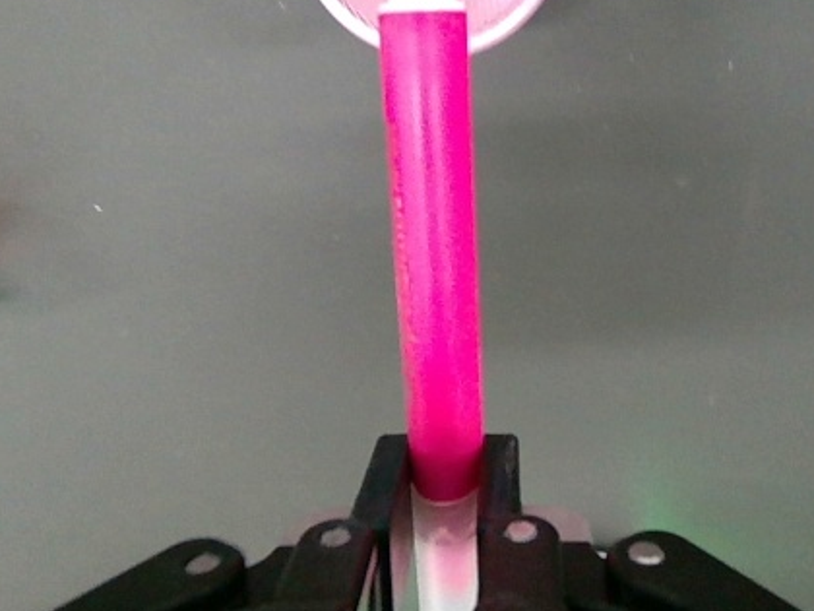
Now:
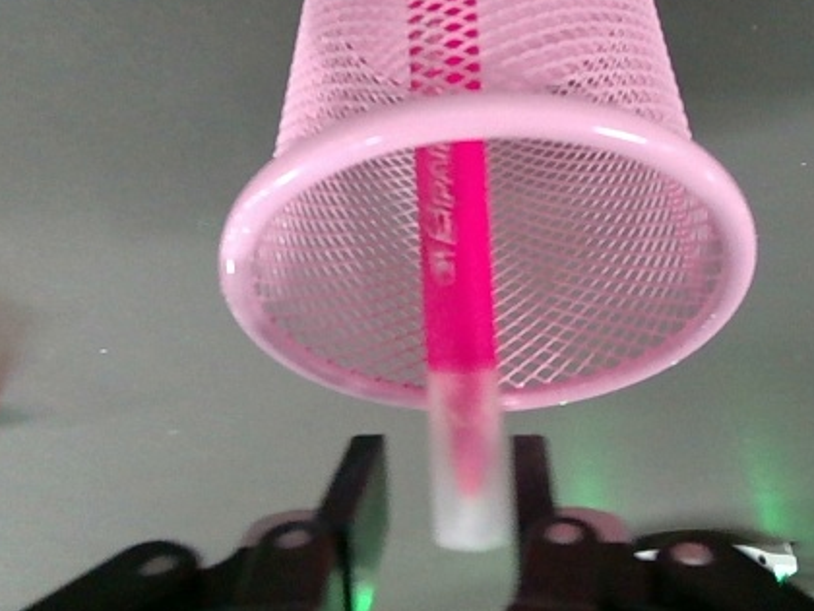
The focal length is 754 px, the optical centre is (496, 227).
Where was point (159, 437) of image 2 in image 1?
[110, 337]
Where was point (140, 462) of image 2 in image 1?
[81, 376]
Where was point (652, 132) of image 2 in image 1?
out of view
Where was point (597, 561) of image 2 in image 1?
on the gripper
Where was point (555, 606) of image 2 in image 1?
on the gripper
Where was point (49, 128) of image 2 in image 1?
out of view
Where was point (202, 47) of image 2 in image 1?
out of view
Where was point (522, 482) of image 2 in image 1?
on the gripper
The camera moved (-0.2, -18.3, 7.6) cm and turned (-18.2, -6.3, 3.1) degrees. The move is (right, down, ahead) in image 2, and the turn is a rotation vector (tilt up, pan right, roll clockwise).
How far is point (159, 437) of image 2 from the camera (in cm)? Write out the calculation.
Match in image 1: (110, 337)
Lens distortion: small
With the camera's turn undone = (110, 337) rotated by (18.2, 6.3, -3.1) degrees = (209, 114)
Parallax in y = 114 - 437 = -323 px
Pixels from centre = 114 - 227 = -113 px
Depth = (focal length × move down - pixels from centre × move ahead) / parallax = (754 × (-18.3) - (-113) × 7.6) / (-323) = (-13798.2 - (-858.8)) / (-323) = -12939.4 / (-323) = 40.1 cm
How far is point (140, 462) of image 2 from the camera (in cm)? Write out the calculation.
Match in image 1: (81, 376)
Lens distortion: small
With the camera's turn undone = (81, 376) rotated by (18.2, 6.3, -3.1) degrees = (191, 151)
Parallax in y = 151 - 462 = -311 px
Pixels from centre = 151 - 227 = -76 px
Depth = (focal length × move down - pixels from centre × move ahead) / parallax = (754 × (-18.3) - (-76) × 7.6) / (-311) = (-13798.2 - (-577.6)) / (-311) = -13220.6 / (-311) = 42.5 cm
